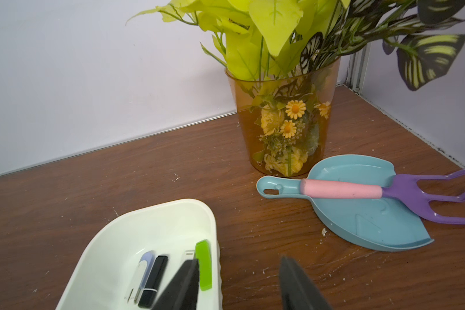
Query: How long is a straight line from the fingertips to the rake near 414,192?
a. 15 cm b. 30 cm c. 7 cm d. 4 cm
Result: b
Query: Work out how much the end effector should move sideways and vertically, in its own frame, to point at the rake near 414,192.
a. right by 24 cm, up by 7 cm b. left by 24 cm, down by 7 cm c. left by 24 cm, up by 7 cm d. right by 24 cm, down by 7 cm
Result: d
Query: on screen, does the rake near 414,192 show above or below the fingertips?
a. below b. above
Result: b
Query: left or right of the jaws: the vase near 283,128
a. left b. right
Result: b
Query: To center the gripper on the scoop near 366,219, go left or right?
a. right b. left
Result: a
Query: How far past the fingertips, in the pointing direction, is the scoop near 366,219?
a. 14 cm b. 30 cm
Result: a
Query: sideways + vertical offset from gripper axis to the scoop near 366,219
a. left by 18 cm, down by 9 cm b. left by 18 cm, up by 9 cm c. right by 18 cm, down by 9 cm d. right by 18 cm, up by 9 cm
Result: c
